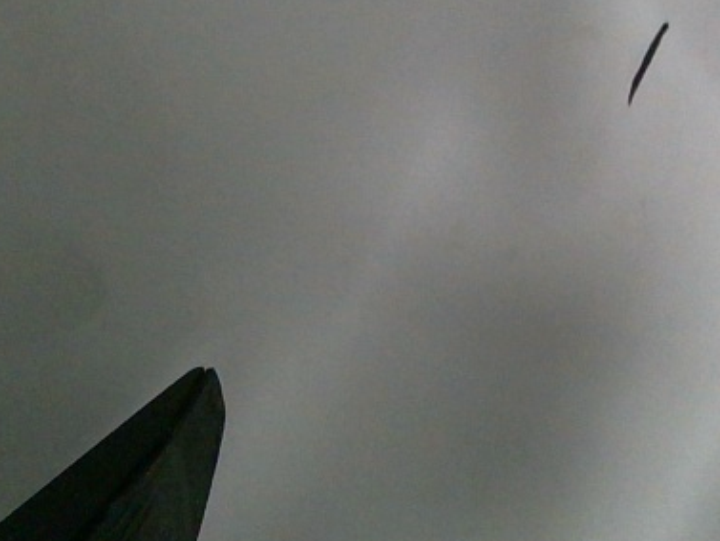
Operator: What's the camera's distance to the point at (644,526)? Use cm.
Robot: Its depth is about 25.4 centimeters.
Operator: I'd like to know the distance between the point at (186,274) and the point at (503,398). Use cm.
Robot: 9.0 centimeters or so.
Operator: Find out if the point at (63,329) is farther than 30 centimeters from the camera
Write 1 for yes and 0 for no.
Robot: 0
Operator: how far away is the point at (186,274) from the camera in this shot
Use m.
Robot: Estimated at 0.117 meters.
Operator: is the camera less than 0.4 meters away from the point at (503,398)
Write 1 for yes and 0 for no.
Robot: 1
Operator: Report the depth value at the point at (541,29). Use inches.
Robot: Close to 5.9 inches.
